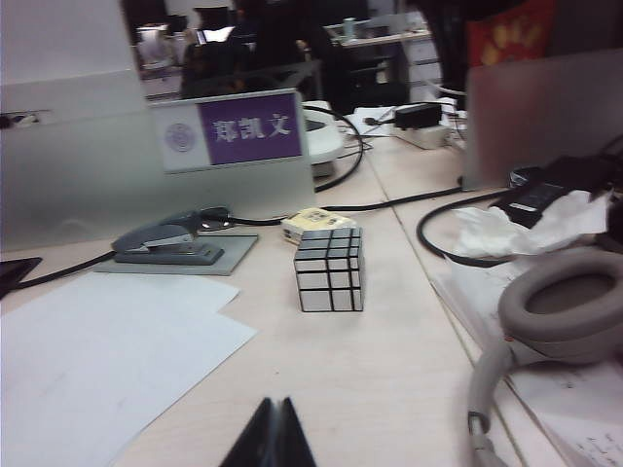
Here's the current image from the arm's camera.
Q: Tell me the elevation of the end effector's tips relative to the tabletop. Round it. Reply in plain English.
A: The tool tip's height over the tabletop is 17 cm.
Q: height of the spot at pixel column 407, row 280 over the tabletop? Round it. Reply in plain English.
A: The spot at pixel column 407, row 280 is 0 cm above the tabletop.
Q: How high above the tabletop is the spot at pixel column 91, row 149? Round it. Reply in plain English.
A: The spot at pixel column 91, row 149 is 12 cm above the tabletop.
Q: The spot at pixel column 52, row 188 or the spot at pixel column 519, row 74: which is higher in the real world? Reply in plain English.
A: The one that's higher is the spot at pixel column 519, row 74.
